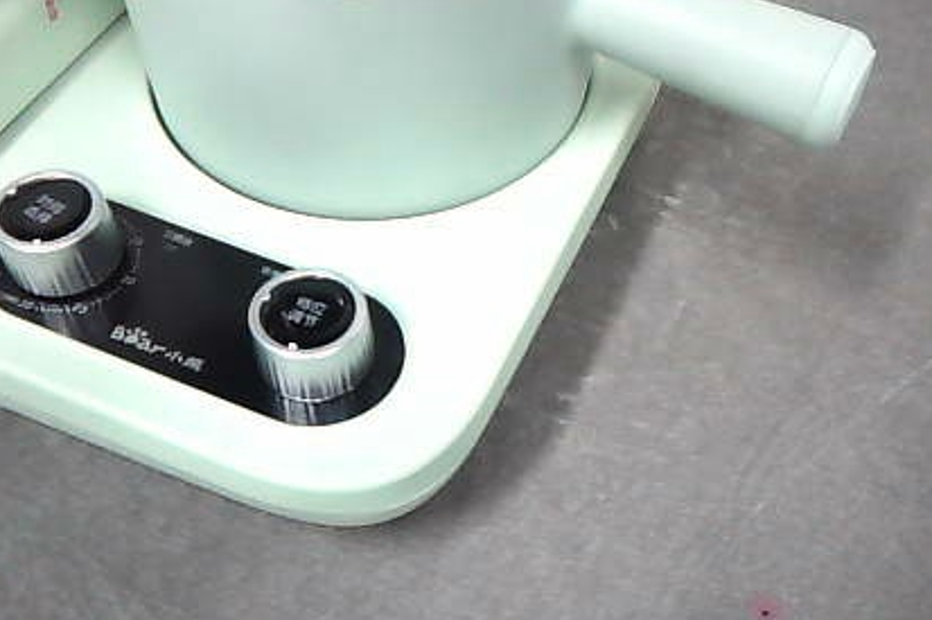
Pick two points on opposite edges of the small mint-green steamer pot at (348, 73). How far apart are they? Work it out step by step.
Actual size ≈ 20.8 cm
Edges: (145, 62), (872, 62)
Size in pixels = 872 - 145 = 727 px
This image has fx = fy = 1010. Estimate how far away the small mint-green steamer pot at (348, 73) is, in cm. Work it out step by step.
Distance from the camera = focal length × actual size / size in pixels = 1010 × 20.8 / 727 = 28.9 cm
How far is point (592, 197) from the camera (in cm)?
33.3
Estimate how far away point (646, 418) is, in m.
0.352
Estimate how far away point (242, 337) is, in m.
0.294
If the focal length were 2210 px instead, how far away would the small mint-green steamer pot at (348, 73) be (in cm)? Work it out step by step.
Distance from the camera = focal length × actual size / size in pixels = 2210 × 20.8 / 727 = 63.2 cm
